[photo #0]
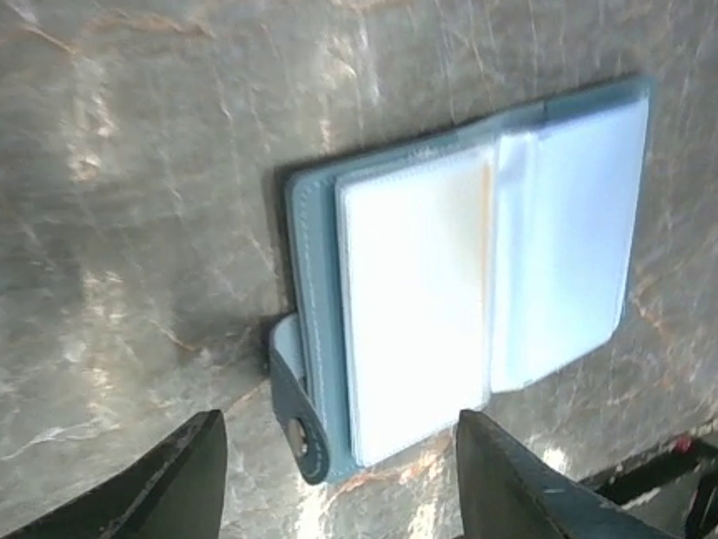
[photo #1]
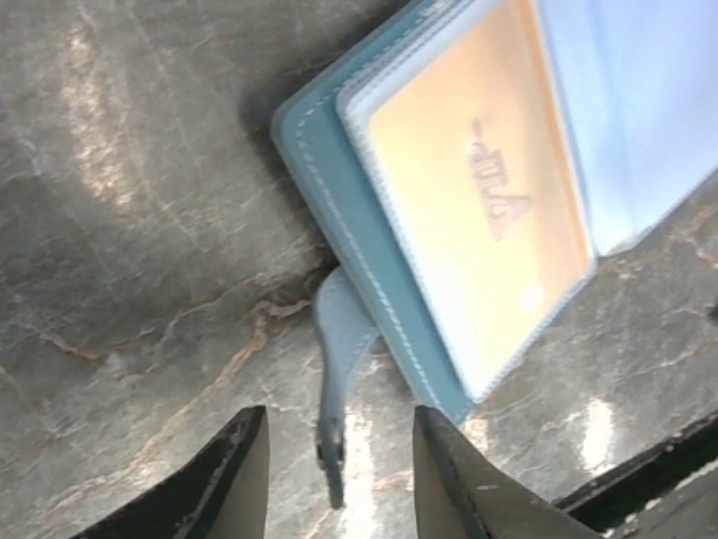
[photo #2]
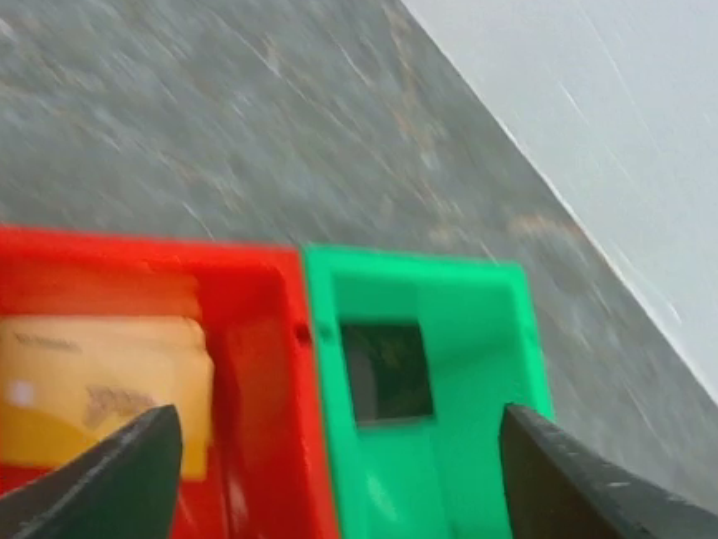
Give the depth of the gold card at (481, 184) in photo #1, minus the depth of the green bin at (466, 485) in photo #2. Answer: -7.5 inches
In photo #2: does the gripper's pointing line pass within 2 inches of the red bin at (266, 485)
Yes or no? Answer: No
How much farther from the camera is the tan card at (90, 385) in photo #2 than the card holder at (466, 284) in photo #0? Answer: 2.2 inches
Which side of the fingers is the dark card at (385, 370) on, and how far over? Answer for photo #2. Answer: Right 0.8 inches
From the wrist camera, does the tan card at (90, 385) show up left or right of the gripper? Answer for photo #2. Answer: Left
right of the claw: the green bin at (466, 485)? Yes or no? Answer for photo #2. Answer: Yes
